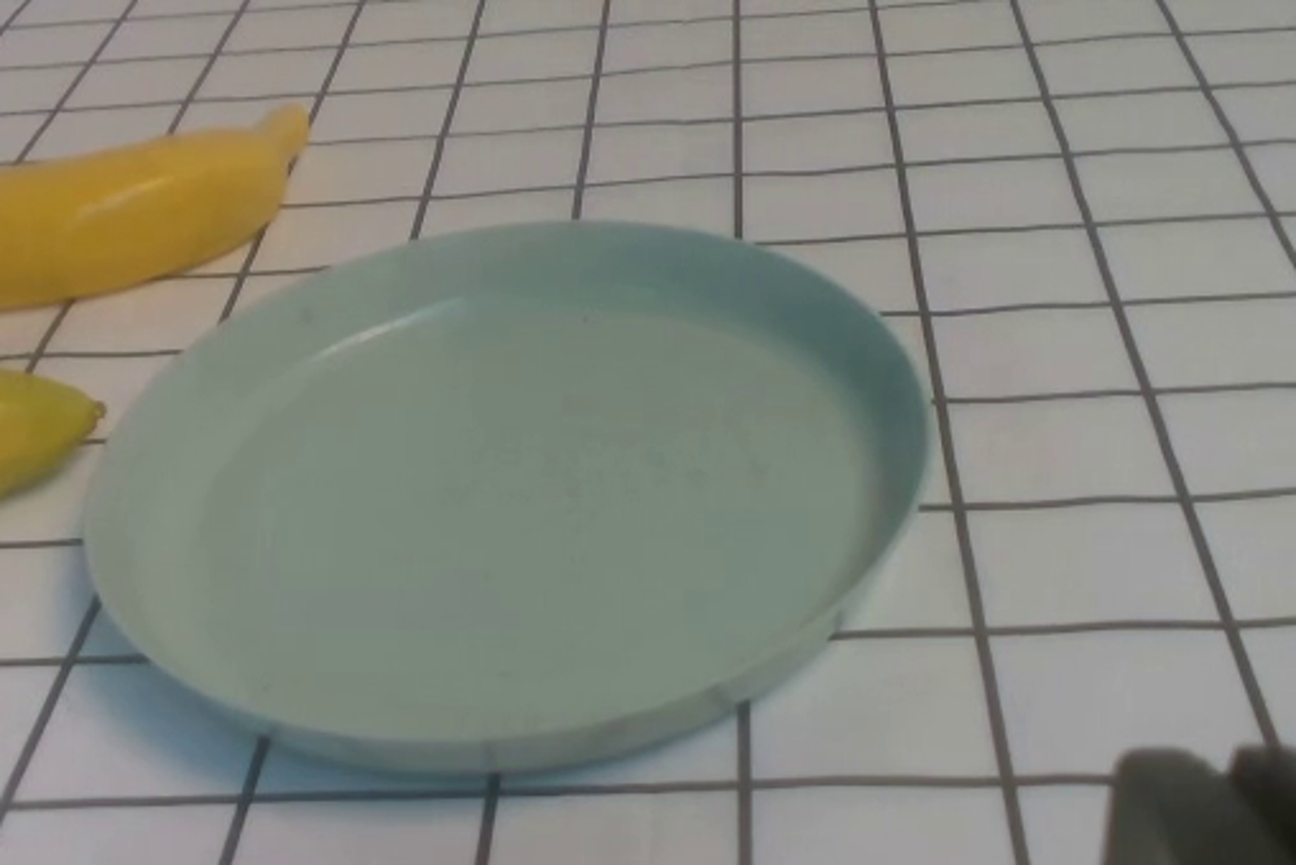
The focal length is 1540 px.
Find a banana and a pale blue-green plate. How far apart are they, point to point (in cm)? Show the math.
Banana: at (77, 228), depth ~ 44.3 cm
Pale blue-green plate: at (521, 496), depth ~ 36.9 cm
Offset in the image plane ~ 15.4 cm
Depth offset = 44.3 - 36.9 = 7.4 cm
Total distance = sqrt(offset in the image plane**2 + depth offset**2) = sqrt(15.4**2 + 7.4**2) = 17.1 cm
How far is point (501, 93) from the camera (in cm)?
55.1
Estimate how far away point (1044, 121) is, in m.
0.496
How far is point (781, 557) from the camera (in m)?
0.343
